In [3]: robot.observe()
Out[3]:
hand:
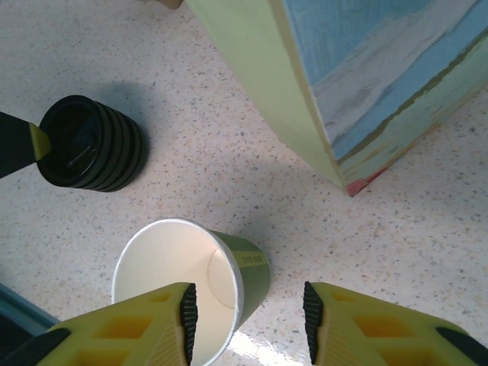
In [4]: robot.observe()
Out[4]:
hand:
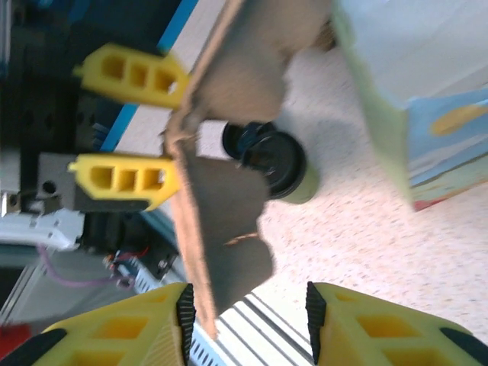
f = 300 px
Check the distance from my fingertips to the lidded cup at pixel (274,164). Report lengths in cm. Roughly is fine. 27
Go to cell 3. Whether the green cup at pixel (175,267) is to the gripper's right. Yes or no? No.
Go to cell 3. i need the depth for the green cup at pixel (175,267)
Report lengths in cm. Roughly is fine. 24
